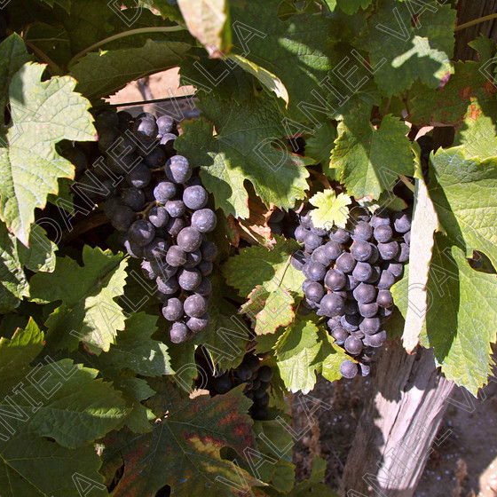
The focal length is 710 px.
The estimated depth of the green grape leaf seen at [420, 265] from the camera is 42cm.
The segment joining the large vine leaf seen at [463, 314] and the green grape leaf seen at [420, 265] has a length of 6cm.
